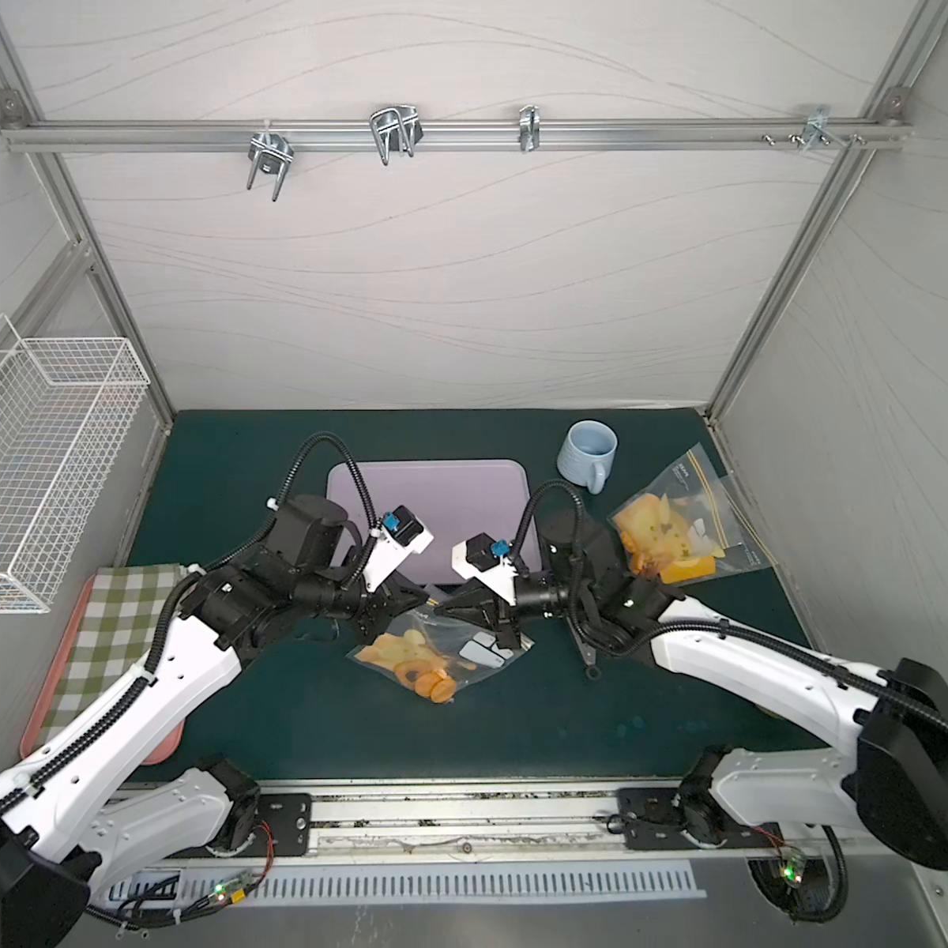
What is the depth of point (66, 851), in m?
0.404
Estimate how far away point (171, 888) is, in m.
0.733
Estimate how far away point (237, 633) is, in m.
0.489
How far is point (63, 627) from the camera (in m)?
0.908
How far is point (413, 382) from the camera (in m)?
1.205
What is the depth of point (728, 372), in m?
1.188
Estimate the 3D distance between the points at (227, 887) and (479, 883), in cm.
30.7
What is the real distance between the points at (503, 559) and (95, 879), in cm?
45.2
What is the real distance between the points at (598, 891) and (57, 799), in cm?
63.9
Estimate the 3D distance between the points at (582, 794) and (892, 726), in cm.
46.4
